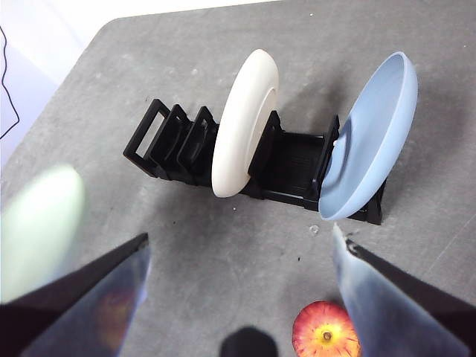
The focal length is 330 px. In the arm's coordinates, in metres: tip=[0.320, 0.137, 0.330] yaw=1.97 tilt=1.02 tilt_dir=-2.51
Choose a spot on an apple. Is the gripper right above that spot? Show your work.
Apple: pixel (326, 338)
Spot straight below the gripper: (328, 343)
Error right in the image ≈ -0.001 m
Error up in the image ≈ 0.005 m
Image right, in the arm's axes = (cos(yaw), sin(yaw)) = (cos(1.97), sin(1.97)) = (-0.389, 0.921)
Image up, in the arm's axes = (-sin(yaw), cos(yaw)) = (-0.921, -0.389)
Move = error right × image right + error up × image up = -0.001 × (-0.389, 0.921) + 0.005 × (-0.921, -0.389) = (-0.004, -0.003) m
Target = tip + move = (0.320, 0.137) + (-0.004, -0.003) = (0.316, 0.134) m
Length of the move = √((-0.004)² + (-0.003)²) = 0.005 m
Lined up (within 0.02 m)? 0.005 < 0.02, so yes
